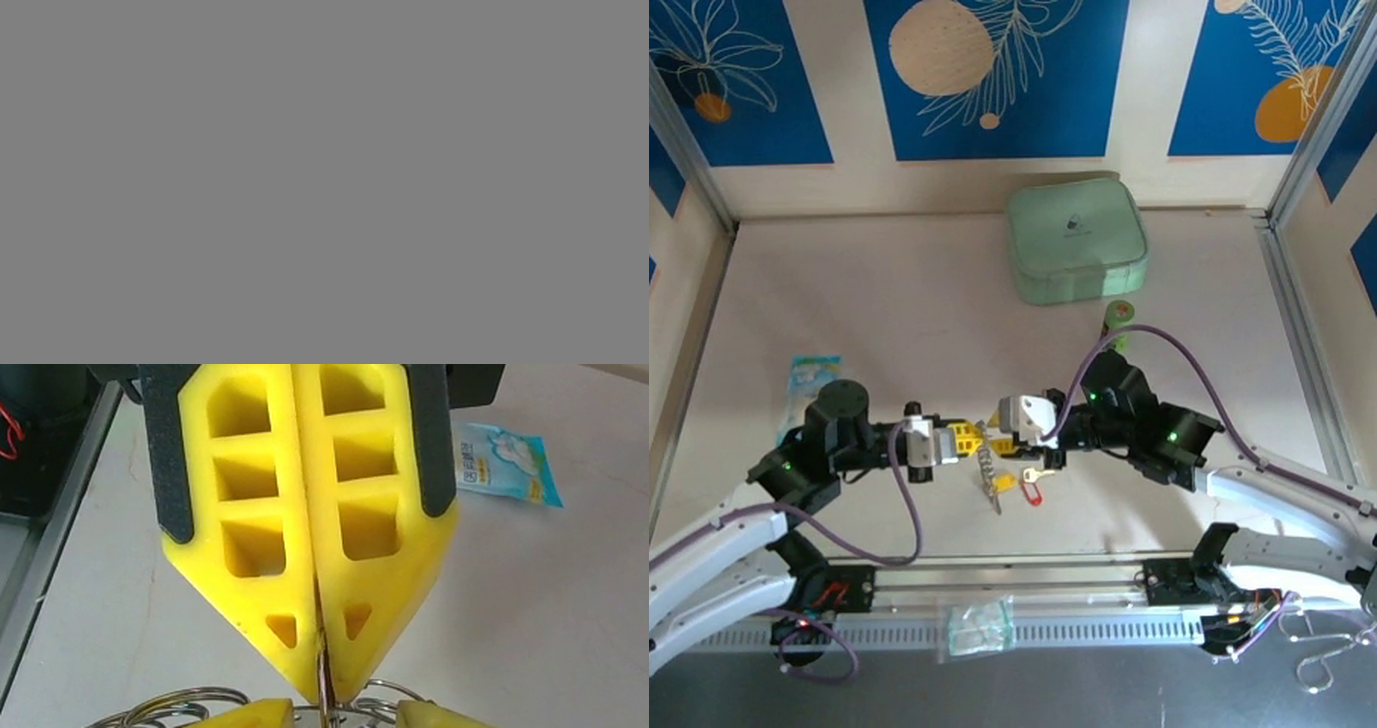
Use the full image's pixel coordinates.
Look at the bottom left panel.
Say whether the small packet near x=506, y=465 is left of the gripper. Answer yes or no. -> no
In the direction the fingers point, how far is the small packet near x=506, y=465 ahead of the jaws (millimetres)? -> approx. 386 mm
